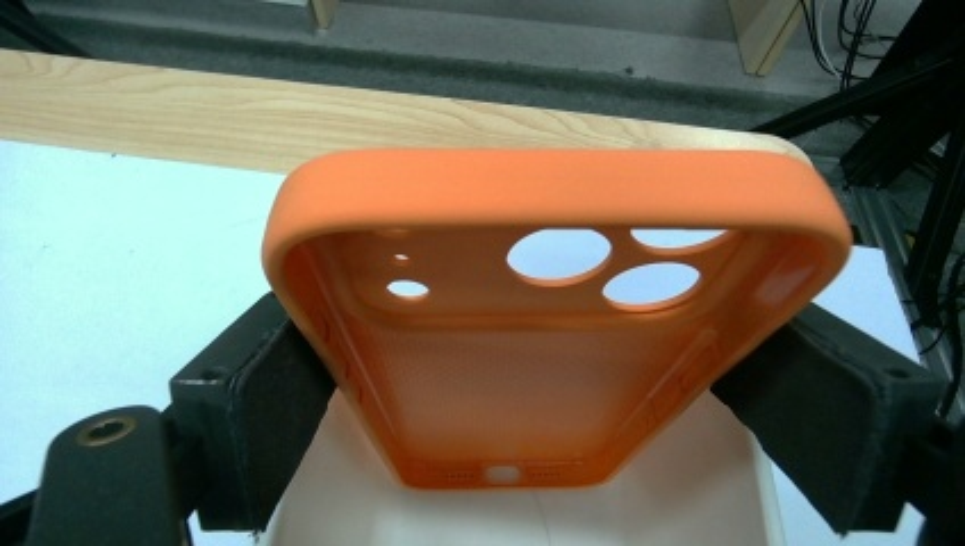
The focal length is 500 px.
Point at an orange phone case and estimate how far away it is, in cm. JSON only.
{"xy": [513, 376], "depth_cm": 9.9}
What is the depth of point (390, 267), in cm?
7.1
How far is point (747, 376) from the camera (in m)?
0.086
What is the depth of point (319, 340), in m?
0.074
